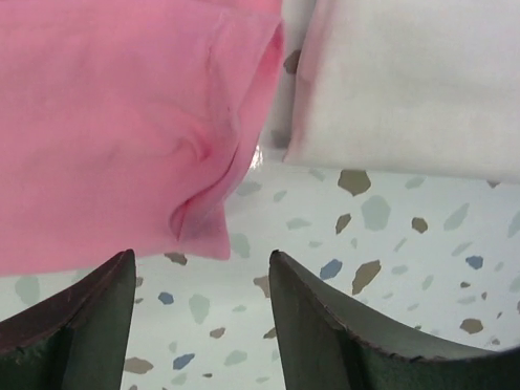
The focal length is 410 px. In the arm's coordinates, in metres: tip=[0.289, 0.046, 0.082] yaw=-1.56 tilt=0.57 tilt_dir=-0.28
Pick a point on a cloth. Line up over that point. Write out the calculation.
Cloth: at (414, 74)
Spot straight below the gripper: (179, 203)
Error right in the picture ≈ 0.098 m
Error up in the picture ≈ 0.064 m
Picture right, in the arm's axes = (cos(yaw), sin(yaw)) = (cos(-1.56), sin(-1.56)) = (0.011, -1.000)
Picture up, in the arm's axes = (-sin(yaw), cos(yaw)) = (1.000, 0.011)
Move = error right × picture right + error up × picture up = 0.098 × (0.011, -1.000) + 0.064 × (1.000, 0.011) = (0.065, -0.097) m
Target = tip + move = (0.289, 0.046) + (0.065, -0.097) = (0.354, -0.051) m
Distance to move = √(0.065² + (-0.097)²) = 0.117 m
Lined up already (within 0.02 m)? 0.117 ≥ 0.02, so no
